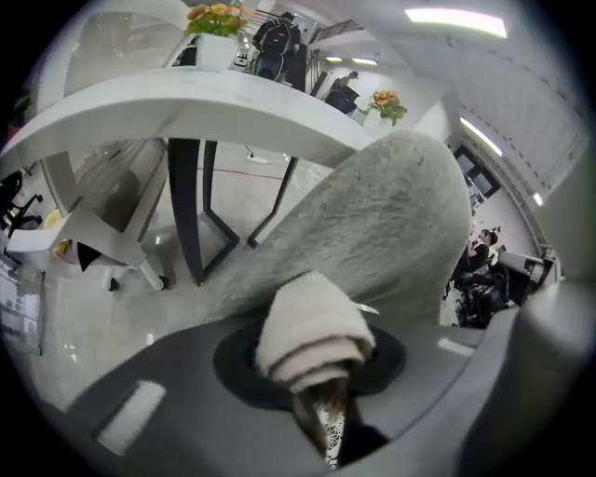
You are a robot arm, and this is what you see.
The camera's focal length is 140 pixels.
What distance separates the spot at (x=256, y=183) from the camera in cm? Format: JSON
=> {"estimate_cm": 111.8}
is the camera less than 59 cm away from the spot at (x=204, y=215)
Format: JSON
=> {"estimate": false}
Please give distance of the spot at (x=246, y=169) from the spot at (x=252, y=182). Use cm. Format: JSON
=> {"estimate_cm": 17.8}
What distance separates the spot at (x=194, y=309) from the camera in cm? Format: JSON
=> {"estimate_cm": 52.7}
